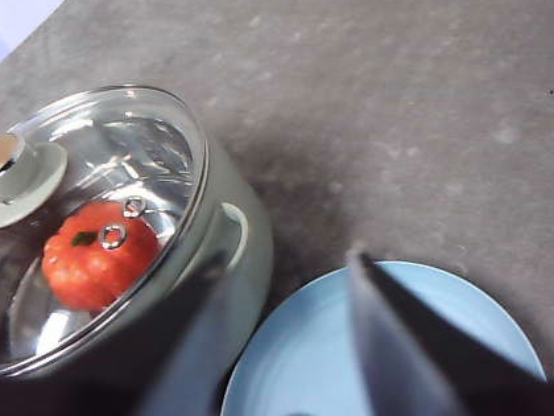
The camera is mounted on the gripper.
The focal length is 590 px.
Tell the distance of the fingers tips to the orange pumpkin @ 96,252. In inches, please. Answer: roughly 12.3 inches
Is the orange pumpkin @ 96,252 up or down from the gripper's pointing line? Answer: down
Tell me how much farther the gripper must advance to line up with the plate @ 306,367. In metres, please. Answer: roughly 0.214 metres
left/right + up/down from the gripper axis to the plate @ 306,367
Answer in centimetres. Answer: right: 1.2 centimetres / down: 21.7 centimetres
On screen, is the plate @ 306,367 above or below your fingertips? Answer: below
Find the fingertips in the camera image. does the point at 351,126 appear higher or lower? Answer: higher
